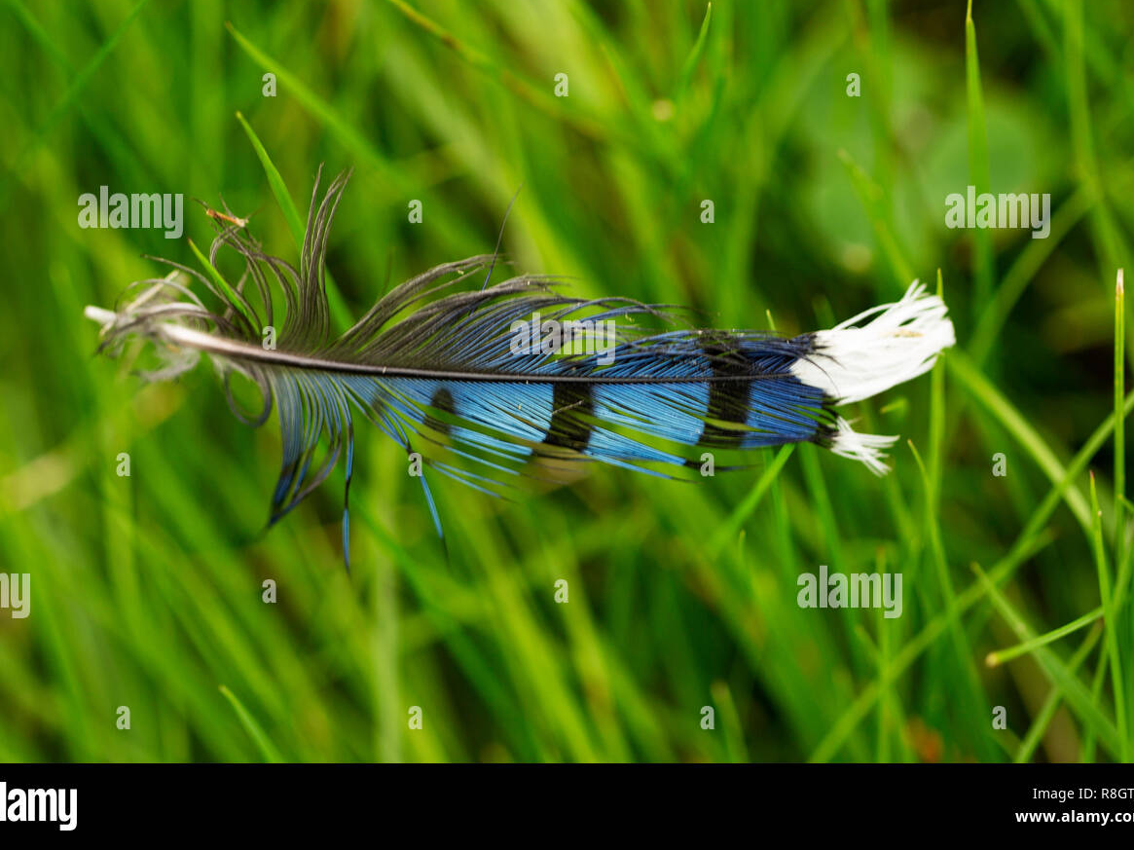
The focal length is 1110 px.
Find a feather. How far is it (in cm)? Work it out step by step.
Position in the image: (508, 366)
Endpoints: (103, 335), (920, 373)
Size in the image = √((920 − 103)² + (373 − 335)²) = 818 px
True size ≈ 6.8 cm
Depth = focal length × true size / size in the image = 1110 × 6.8 / 818 = 9.2 cm
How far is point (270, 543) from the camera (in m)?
0.127
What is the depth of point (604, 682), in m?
0.119
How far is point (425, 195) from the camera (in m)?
0.127
